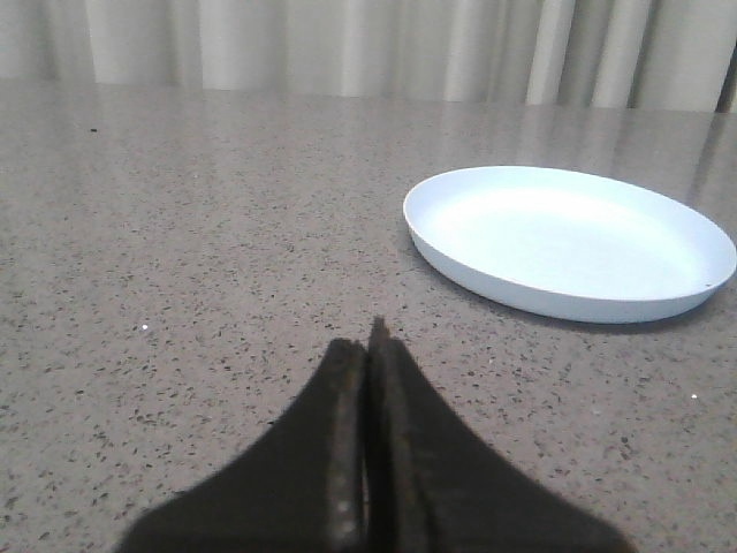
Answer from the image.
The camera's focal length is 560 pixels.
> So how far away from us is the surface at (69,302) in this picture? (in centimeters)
26.5 cm.
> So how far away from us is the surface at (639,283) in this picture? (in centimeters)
30.8 cm.
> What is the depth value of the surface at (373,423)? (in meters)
0.100 m.
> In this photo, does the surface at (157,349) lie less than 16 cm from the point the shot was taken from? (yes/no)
No.
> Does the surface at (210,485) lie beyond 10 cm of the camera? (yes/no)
No.
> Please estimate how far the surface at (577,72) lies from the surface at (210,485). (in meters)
0.760 m.
